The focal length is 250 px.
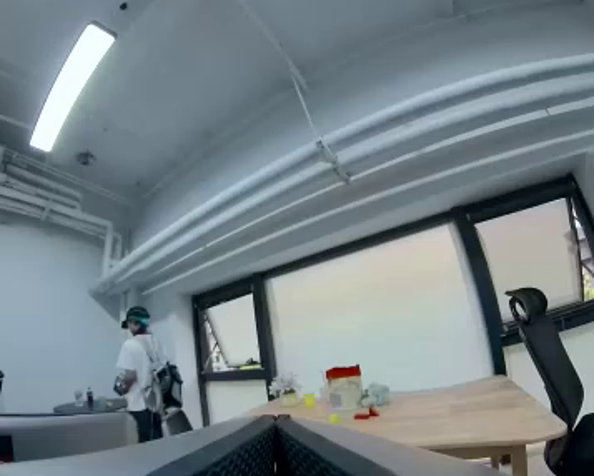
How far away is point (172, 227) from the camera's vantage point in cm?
171.5

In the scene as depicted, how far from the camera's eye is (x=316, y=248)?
1906 millimetres

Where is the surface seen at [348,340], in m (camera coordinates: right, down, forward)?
(0.390, 0.744, 1.719)

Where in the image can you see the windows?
(380, 310)

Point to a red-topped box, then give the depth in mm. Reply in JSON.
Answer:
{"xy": [345, 381], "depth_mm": 1032}

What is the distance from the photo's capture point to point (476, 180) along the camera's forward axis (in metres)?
1.334

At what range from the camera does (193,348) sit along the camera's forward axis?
225.3 centimetres

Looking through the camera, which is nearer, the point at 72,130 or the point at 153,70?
the point at 153,70

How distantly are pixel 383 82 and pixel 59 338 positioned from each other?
3.771 m

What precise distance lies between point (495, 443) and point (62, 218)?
12.019ft

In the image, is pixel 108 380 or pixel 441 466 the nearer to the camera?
pixel 441 466

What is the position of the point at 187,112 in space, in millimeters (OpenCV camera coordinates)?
(-1015, -1229, 2209)

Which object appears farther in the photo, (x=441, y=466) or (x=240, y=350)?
(x=240, y=350)

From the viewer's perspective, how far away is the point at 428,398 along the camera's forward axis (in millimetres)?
924

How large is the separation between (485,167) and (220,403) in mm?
2849

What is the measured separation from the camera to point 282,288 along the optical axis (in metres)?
2.140

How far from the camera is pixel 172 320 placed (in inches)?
87.36

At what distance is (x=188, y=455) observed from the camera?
0.059 meters

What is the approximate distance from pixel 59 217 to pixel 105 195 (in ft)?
2.152
